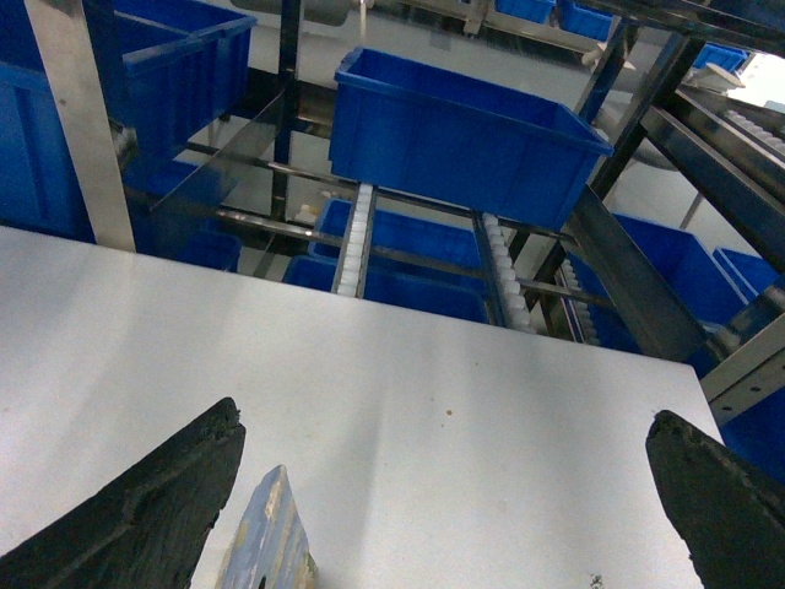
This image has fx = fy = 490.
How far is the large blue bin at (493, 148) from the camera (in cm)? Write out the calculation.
Real size ≈ 43.3 cm
Edge pixels: (336, 107), (589, 173)
Size in the image = √((589 − 336)² + (173 − 107)²) = 261 px
Distance = focal length × real size ÷ size in the image = 490 × 43.3 ÷ 261 = 81.3 cm
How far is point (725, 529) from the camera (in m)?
0.079
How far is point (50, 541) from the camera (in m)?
0.063
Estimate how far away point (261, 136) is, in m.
0.886
